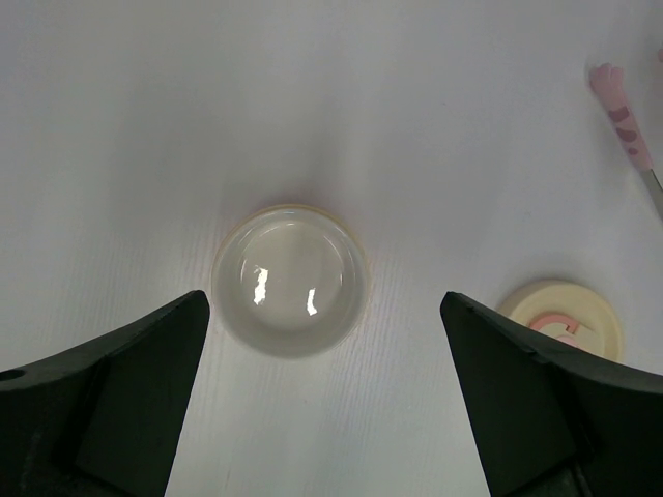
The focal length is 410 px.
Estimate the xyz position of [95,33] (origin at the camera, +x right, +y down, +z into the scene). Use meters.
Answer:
(-0.187, -0.172, 0.315)

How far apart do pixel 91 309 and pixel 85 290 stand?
16mm

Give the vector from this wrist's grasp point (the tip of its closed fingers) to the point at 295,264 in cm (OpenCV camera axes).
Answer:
(-2.9, -0.9, 18.2)

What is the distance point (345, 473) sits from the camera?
350mm

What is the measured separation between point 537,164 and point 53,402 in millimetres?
378

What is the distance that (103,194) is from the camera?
0.320 m

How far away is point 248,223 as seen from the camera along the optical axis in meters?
0.304

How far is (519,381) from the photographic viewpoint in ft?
0.304

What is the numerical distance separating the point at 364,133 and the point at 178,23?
6.78 inches

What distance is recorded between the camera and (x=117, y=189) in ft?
1.054

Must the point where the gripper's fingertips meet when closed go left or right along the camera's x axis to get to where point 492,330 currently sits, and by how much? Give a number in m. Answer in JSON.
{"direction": "right", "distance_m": 0.045}

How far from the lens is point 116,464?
3.39 inches

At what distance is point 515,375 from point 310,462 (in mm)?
301

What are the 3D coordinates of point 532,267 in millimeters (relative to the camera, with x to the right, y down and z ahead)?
(177, 14, 356)

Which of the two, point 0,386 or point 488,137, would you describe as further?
point 488,137

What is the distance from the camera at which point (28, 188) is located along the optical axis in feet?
1.035

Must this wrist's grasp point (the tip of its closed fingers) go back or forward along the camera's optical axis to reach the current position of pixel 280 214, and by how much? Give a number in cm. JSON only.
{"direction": "forward", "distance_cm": 16.5}

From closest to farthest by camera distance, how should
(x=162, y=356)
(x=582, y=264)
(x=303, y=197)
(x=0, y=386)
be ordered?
(x=0, y=386)
(x=162, y=356)
(x=303, y=197)
(x=582, y=264)

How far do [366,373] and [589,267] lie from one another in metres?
0.223

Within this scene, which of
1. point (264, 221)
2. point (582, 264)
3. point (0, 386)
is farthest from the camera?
point (582, 264)

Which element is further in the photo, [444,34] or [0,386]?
[444,34]

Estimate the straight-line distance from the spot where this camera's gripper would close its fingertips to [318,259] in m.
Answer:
0.185

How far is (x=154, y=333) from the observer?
4.10 inches

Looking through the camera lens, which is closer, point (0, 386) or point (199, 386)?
point (0, 386)

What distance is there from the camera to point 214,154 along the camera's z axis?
32.7 centimetres

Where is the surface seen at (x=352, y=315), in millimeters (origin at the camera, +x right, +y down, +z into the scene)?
(16, 52, 333)
